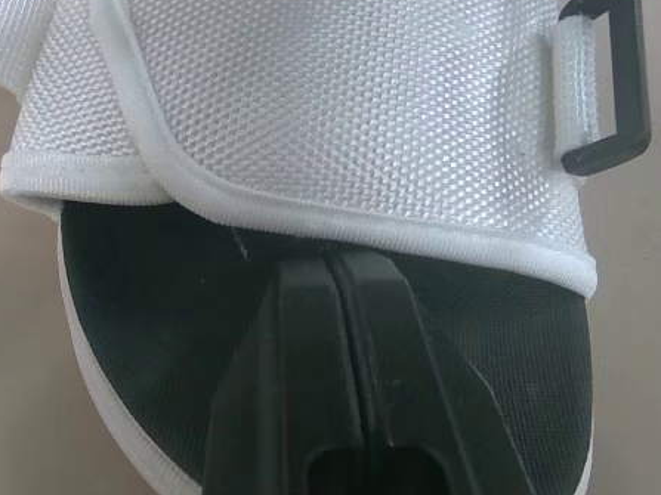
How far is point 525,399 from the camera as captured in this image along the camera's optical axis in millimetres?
100

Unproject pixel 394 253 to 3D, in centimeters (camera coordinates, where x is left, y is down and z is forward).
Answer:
(-1.0, 0.1, 9.9)

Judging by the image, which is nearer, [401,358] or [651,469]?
[401,358]

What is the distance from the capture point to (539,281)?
0.109 metres

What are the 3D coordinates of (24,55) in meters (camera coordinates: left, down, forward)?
(0.061, -0.039, 0.111)

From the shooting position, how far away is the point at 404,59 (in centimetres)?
10.5

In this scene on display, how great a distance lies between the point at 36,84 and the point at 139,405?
2.46 inches

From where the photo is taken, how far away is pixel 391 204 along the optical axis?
94 mm

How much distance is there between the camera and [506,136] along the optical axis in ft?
0.351

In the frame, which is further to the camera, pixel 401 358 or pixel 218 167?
pixel 218 167

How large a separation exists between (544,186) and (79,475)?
0.319 ft

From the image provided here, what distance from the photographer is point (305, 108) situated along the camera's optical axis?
0.096m

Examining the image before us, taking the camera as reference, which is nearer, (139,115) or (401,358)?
(401,358)

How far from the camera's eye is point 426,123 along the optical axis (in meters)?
0.101

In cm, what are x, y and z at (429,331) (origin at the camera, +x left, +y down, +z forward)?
(-1.1, 1.0, 6.8)

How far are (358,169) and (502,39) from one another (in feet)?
0.144

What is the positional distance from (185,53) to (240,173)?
2.5 cm

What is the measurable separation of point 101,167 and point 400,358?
0.201 feet

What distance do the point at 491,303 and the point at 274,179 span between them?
4.4 cm

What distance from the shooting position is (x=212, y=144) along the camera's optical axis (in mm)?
92

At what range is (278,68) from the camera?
98 mm
